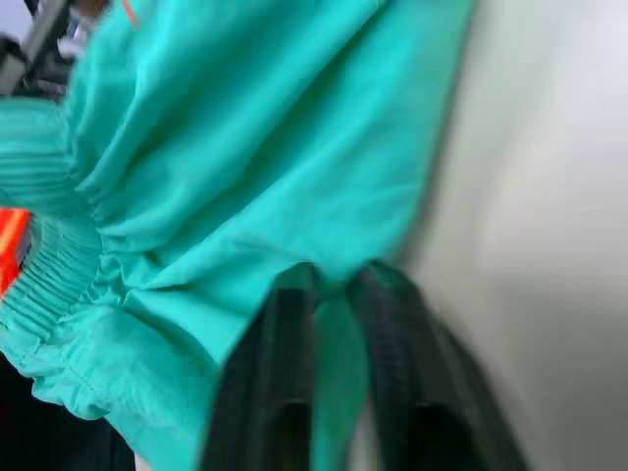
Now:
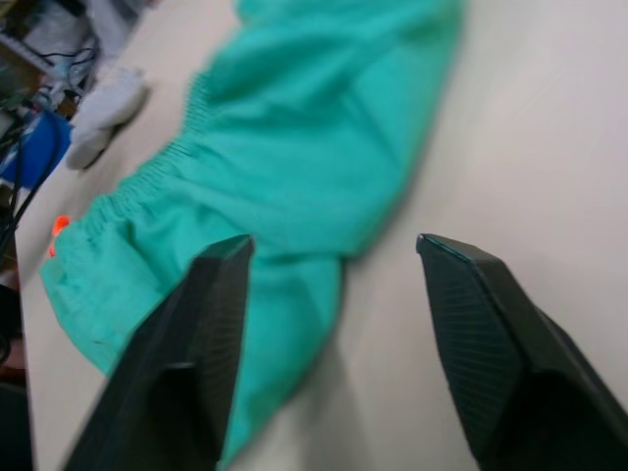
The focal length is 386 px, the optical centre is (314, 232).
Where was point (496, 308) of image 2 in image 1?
on the gripper
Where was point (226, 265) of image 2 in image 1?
on the gripper
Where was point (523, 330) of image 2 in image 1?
on the gripper
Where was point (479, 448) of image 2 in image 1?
on the gripper
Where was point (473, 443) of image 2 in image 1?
on the gripper
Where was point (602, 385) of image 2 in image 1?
on the gripper
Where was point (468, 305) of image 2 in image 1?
on the gripper
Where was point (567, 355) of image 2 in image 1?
on the gripper
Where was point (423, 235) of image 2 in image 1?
on the gripper
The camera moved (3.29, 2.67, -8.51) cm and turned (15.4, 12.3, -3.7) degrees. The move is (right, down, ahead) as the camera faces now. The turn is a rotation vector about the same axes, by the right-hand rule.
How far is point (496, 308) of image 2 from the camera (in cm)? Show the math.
Match in image 1: it moves with the camera, so can't triangulate
Depth by eye: about 6.5 cm
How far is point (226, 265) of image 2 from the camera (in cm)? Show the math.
Match in image 1: it moves with the camera, so can't triangulate
Depth by eye: about 7.6 cm
